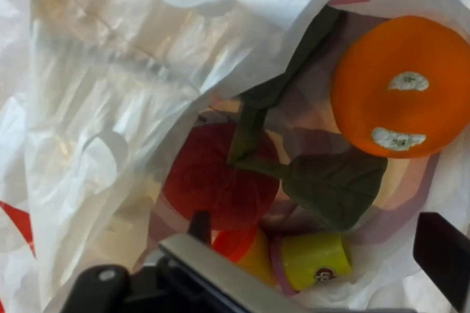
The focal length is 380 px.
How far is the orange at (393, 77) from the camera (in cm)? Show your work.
True size ~ 7.1 cm
Endpoints: (355, 42), (456, 136)
Size in pixels = sqrt((456 - 355)**2 + (136 - 42)**2) = 138 px
Depth = focal length * true size / size in pixels = 380 * 7.1 / 138 = 19.6 cm
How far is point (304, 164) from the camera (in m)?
0.255
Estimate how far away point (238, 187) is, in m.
0.268
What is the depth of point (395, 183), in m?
0.276
